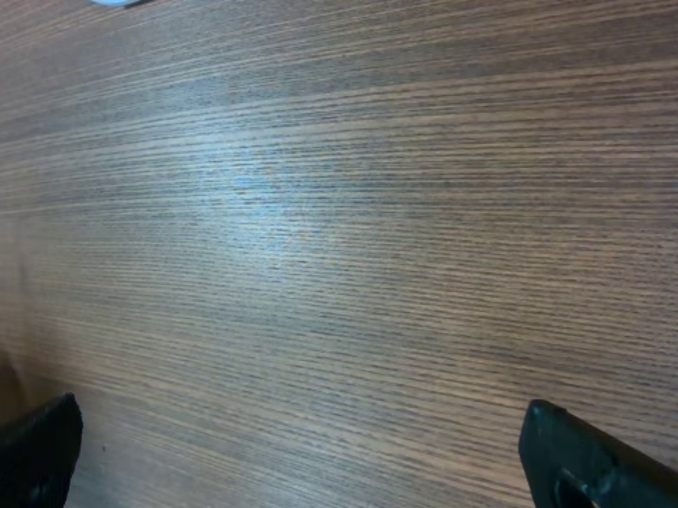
From the lens, the spot at (528, 364) is about 16 cm away.
Along the camera's viewing axis, the spot at (603, 264) is 15 cm out.
Relative to the camera, the spot at (174, 462) sits at a depth of 23 cm.
The camera is separated from the spot at (612, 44) by 15 cm.
The camera's distance to the spot at (0, 141) comes out to 28 cm.
